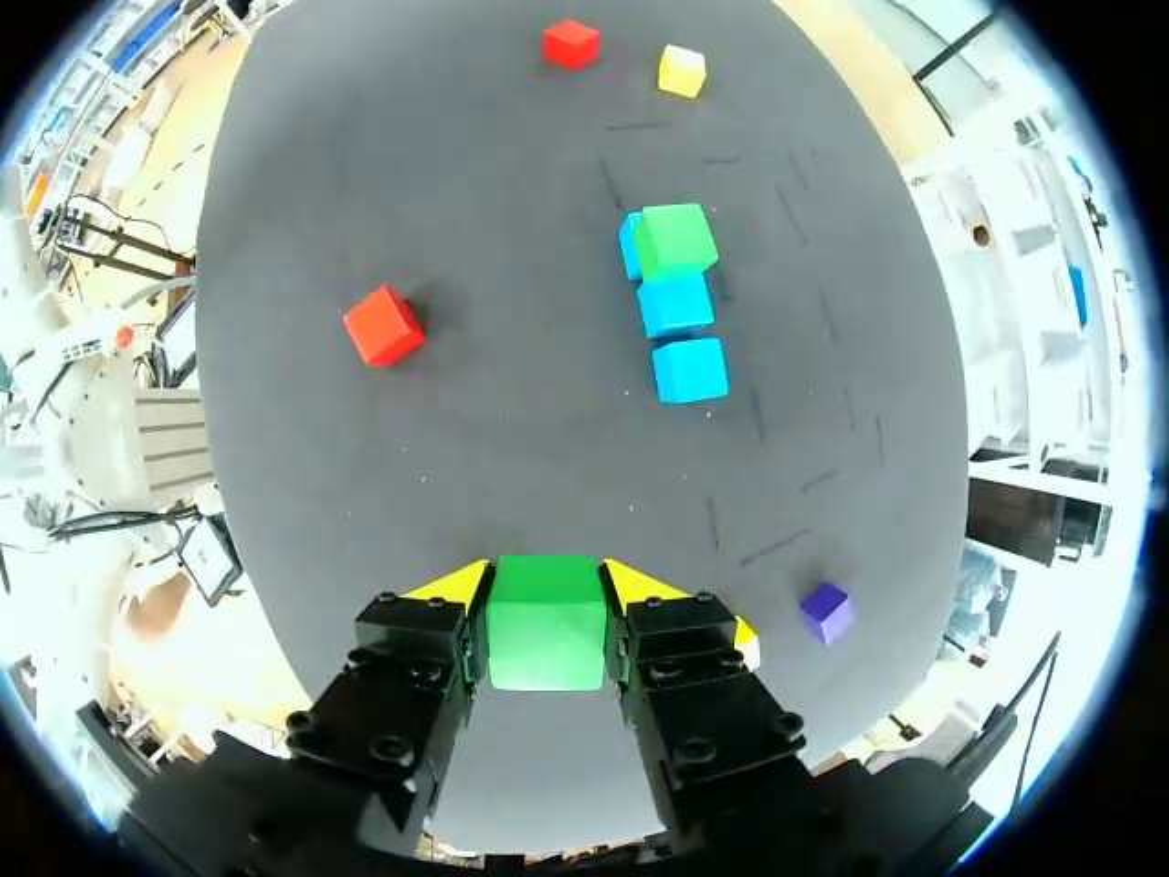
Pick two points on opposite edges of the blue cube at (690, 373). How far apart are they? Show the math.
Physical size ≈ 3.0 cm
Endpoints: (685, 340), (695, 400)
Apparent size = sqrt((695 - 685)^2 + (400 - 340)^2) = 61 px
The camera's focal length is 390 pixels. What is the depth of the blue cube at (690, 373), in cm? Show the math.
Depth = focal length * physical size / apparent size = 390 * 3.0 / 61 = 19.2 cm
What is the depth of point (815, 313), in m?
0.211
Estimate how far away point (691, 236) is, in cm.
15.0
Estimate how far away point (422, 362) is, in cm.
20.8
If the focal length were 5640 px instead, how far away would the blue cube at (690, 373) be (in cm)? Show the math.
Depth = focal length * physical size / apparent size = 5640 * 3.0 / 61 = 277.4 cm
